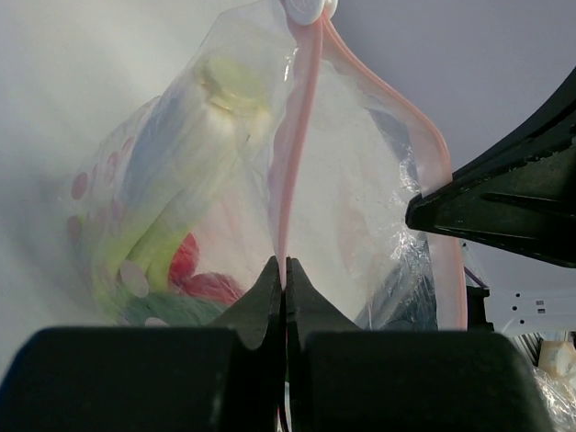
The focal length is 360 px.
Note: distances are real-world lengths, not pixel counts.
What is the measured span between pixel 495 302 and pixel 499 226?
0.377 meters

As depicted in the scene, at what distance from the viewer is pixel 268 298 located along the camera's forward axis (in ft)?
0.317

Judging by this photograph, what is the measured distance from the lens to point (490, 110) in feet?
2.210

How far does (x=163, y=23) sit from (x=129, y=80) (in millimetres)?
113

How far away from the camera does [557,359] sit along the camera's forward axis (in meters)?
0.848

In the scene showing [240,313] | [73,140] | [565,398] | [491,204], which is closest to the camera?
[240,313]

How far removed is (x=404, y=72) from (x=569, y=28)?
268 millimetres

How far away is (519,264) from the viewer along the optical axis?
0.774 m

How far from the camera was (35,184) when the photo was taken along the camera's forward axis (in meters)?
0.336

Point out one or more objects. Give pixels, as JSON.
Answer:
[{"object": "pink zipper", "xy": [291, 152]}]

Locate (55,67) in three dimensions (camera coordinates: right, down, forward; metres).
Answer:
(-0.245, -0.157, 0.377)

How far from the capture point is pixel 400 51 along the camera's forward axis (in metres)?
0.718

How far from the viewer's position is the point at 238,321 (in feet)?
0.266

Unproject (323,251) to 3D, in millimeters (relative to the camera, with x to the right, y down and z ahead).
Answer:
(54, 54, 544)

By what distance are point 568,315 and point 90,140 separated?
587 millimetres

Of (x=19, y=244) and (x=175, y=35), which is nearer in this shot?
(x=19, y=244)

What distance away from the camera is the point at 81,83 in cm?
38.9

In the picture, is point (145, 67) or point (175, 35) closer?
point (145, 67)
